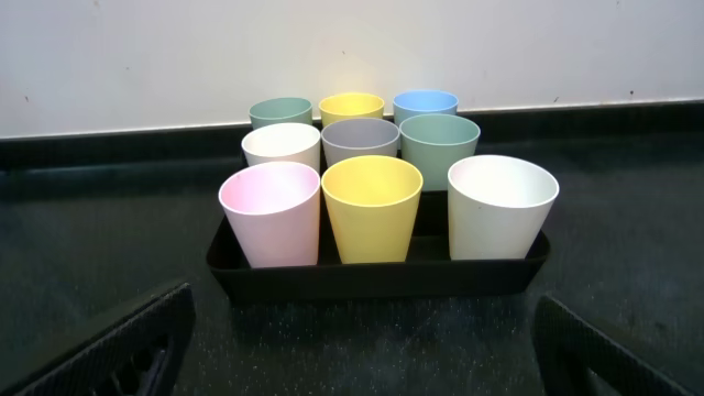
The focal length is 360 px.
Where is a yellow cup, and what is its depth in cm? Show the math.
Location: (372, 183)
Opposite edges: (371, 156), (375, 261)
Span in the image = √((375 - 371)² + (261 - 156)²) = 105 px
Real span ≈ 9.1 cm
Distance from the camera = focal length × real span / span in the image = 360 × 9.1 / 105 = 31.2 cm
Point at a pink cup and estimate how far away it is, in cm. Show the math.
Location: (270, 193)
Opposite edges: (269, 163), (269, 266)
Span in the image = 266 - 163 = 103 px
Real span ≈ 8.9 cm
Distance from the camera = focal length × real span / span in the image = 360 × 8.9 / 103 = 31.1 cm
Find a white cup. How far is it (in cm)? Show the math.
Location: (502, 191)
Opposite edges: (503, 156), (503, 257)
Span in the image = 257 - 156 = 101 px
Real span ≈ 8.3 cm
Distance from the camera = focal length × real span / span in the image = 360 × 8.3 / 101 = 29.6 cm
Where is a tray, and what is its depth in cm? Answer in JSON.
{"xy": [431, 275], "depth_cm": 27.9}
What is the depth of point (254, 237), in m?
0.261
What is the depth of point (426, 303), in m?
0.290
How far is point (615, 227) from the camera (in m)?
0.357
